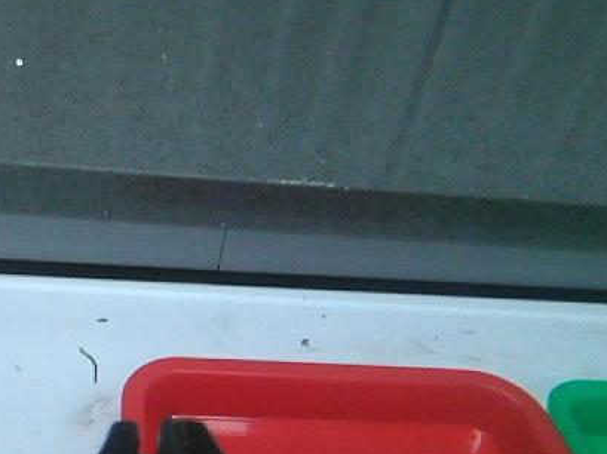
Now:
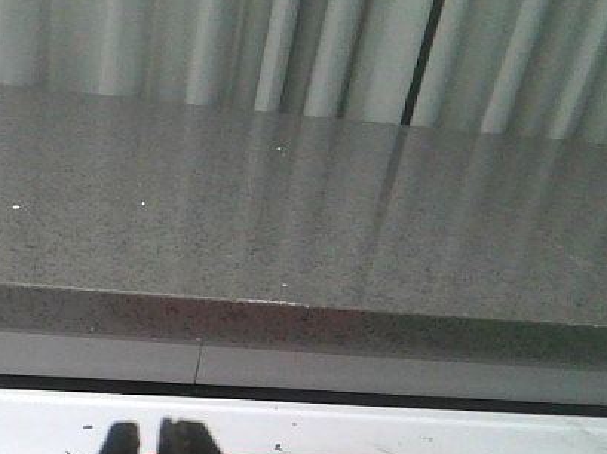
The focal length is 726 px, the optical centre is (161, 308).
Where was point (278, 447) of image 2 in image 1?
[305, 342]
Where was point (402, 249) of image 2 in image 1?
[458, 113]
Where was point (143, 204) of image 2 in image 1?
[163, 57]
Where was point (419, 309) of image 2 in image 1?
[473, 190]
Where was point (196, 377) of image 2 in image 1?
[220, 263]
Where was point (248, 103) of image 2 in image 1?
out of view
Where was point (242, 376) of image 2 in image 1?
[270, 261]
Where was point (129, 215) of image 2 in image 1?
[148, 72]
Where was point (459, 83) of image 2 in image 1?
out of view
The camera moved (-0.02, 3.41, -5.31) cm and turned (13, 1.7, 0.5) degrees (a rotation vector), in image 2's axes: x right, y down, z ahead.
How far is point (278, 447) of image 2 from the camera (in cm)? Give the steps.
Match in image 1: (305, 342)
Lens distortion: small
Without the rotation = (305, 342) rotated by (-13, -1.7, -0.5) degrees = (289, 510)
Disparity in y = 510 − 447 = 63 px
Pixels from centre = 510 − 308 = 202 px
Depth = (focal length × move down − pixels from centre × move ahead) ÷ disparity = (726 × 3.41 − 202 × (-5.31)) ÷ 63 = (2475.66 − (-1072.62)) ÷ 63 = 3548.28 ÷ 63 = 56.3 cm
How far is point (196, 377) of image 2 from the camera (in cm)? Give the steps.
Match in image 1: (220, 263)
Lens distortion: small
Without the rotation = (220, 263) rotated by (-13, -1.7, -0.5) degrees = (199, 428)
Disparity in y = 428 − 377 = 51 px
Pixels from centre = 428 − 308 = 120 px
Depth = (focal length × move down − pixels from centre × move ahead) ÷ disparity = (726 × 3.41 − 120 × (-5.31)) ÷ 51 = (2475.66 − (-637.2)) ÷ 51 = 3112.86 ÷ 51 = 61.0 cm
